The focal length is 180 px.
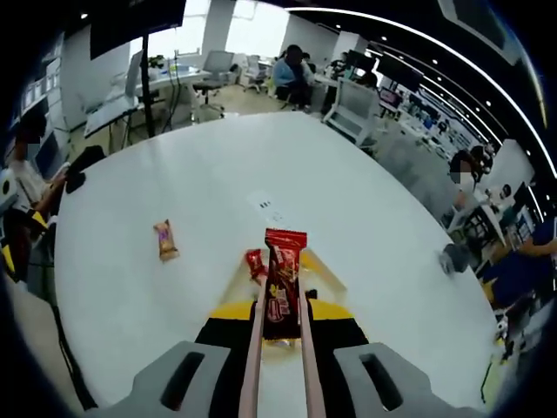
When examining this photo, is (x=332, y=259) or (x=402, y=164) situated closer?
(x=332, y=259)

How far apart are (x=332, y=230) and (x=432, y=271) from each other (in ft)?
1.216

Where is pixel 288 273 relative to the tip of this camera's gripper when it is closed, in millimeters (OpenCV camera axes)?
(-6, -10, 13)

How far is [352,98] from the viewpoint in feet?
4.383

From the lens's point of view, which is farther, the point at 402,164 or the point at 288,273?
the point at 402,164

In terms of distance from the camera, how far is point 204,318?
0.810ft

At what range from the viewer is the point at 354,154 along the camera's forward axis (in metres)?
0.713

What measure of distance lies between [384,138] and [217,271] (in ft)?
6.543

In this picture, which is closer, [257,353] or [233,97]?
[257,353]

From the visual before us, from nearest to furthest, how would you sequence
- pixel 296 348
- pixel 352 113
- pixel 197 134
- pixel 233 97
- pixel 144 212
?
pixel 296 348 < pixel 144 212 < pixel 197 134 < pixel 352 113 < pixel 233 97

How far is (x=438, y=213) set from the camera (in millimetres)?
667

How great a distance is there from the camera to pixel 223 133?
0.595m

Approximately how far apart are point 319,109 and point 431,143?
5.093 ft

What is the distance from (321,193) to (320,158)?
18.9 cm

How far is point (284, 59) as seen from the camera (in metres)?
1.695

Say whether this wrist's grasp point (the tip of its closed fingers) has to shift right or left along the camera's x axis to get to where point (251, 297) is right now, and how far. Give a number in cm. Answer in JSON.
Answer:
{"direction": "left", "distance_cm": 6.0}

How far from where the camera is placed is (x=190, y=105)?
2.007 m

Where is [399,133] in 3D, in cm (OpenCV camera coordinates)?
(144.0, -99.6, 174.4)

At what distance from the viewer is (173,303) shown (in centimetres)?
24.5

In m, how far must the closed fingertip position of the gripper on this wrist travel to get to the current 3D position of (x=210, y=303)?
0.209

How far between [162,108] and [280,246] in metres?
3.469

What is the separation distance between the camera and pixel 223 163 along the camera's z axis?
488mm

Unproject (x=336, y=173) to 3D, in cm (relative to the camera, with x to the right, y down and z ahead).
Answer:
(18.0, -13.7, 57.7)

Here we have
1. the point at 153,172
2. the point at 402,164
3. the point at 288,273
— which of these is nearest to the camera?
the point at 288,273

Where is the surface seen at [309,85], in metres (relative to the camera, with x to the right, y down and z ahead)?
(0.344, -1.600, 1.847)

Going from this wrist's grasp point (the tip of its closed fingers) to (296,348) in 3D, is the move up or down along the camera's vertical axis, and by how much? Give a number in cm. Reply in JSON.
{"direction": "down", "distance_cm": 16.0}
